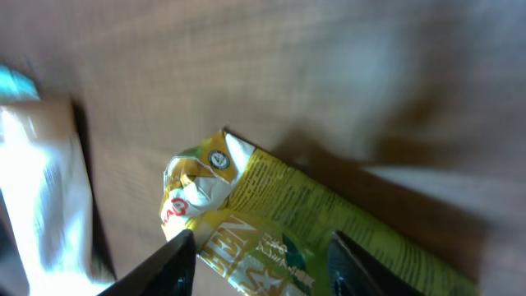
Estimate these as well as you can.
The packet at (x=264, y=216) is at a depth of 0.108m.
